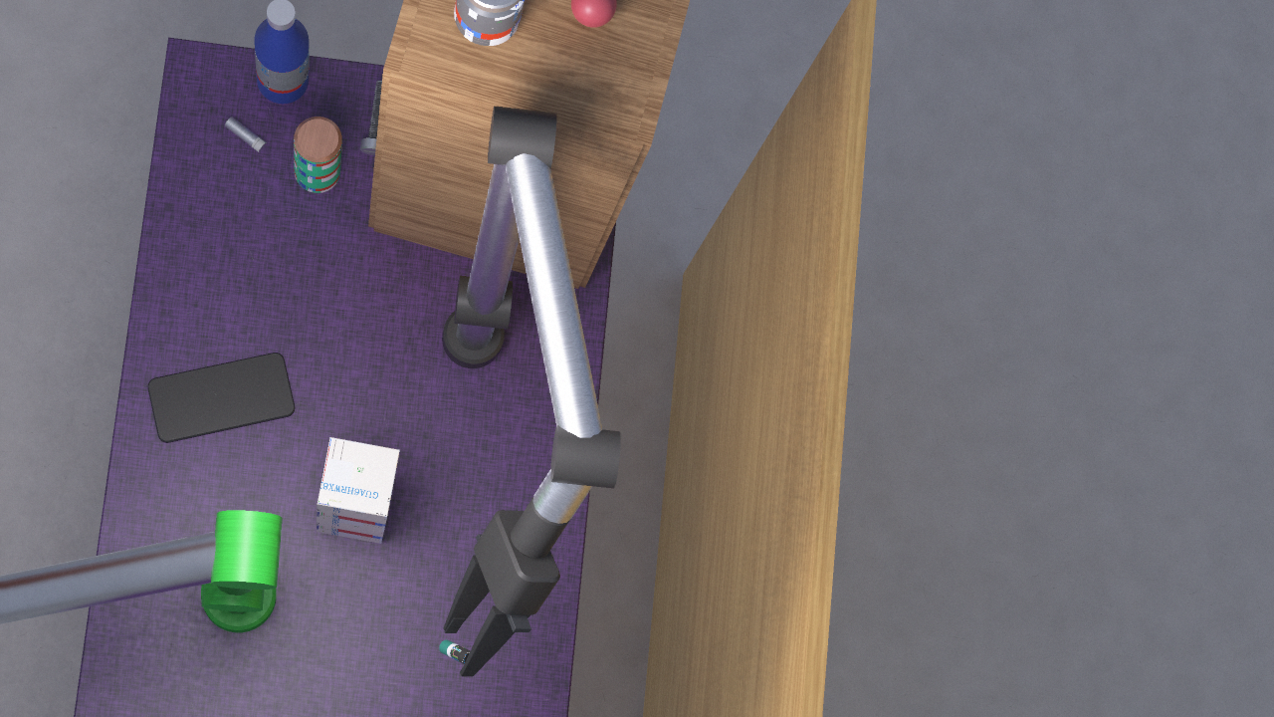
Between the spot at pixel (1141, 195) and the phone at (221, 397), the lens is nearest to the phone at (221, 397).
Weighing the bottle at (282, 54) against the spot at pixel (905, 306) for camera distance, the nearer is the bottle at (282, 54).
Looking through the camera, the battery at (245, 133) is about 2.91 m away.
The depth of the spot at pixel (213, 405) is 2.84 m.
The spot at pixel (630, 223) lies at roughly 3.83 m from the camera.
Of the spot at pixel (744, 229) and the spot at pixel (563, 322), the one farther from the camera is the spot at pixel (744, 229).
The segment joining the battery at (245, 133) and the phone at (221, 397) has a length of 0.31 m.
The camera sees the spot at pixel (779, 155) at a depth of 3.01 m.
